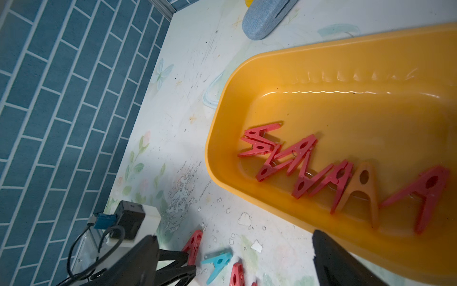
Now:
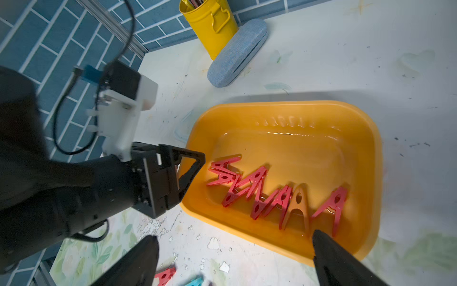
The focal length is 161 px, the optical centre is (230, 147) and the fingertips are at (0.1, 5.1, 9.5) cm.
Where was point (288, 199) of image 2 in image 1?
[346, 177]
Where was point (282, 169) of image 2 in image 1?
[340, 140]
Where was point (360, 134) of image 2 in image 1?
out of view
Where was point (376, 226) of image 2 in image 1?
out of view
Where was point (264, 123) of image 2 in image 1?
[315, 78]
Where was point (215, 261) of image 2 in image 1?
[246, 238]
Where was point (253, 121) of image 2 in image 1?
[299, 77]
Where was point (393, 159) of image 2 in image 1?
out of view
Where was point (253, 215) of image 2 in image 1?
[295, 193]
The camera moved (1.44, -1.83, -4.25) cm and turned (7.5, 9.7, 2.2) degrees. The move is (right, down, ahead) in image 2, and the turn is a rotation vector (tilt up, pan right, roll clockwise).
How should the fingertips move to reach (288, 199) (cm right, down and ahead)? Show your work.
In image 1: (346, 177)
Lens distortion: small
With the camera's turn undone = (346, 177) rotated by (-7.5, -9.7, -2.2) degrees = (313, 192)
Shift in x = 313 - 288 = 25 px
Pixels from centre = 313 - 230 = 83 px
Depth = (focal length * move right - pixels from centre * move ahead) / shift = (161 * 1.44 - 83 * (-4.25)) / 25 = (231.84 - (-352.75)) / 25 = 584.59 / 25 = 23.4 cm
Right of the camera ~ 8.4 cm
Down from the camera ~ 6.9 cm
From the fingertips = (right, down, depth) - fingertips = (8.4, 6.9, 23.4) - (0.1, 5.1, 9.5) = (8.3, 1.8, 13.9) cm
Is that point where the fingertips would close? no
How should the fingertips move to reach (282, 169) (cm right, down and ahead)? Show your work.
In image 1: (340, 140)
Lens distortion: small
With the camera's turn undone = (340, 140) rotated by (-7.5, -9.7, -2.2) degrees = (304, 157)
Shift in x = 304 - 282 = 22 px
Pixels from centre = 304 - 230 = 74 px
Depth = (focal length * move right - pixels from centre * move ahead) / shift = (161 * 1.44 - 74 * (-4.25)) / 22 = (231.84 - (-314.5)) / 22 = 546.34 / 22 = 24.8 cm
Right of the camera ~ 8.0 cm
Down from the camera ~ 3.1 cm
From the fingertips = (right, down, depth) - fingertips = (8.0, 3.1, 24.8) - (0.1, 5.1, 9.5) = (7.9, -2.0, 15.3) cm
Is that point where the fingertips would close? no
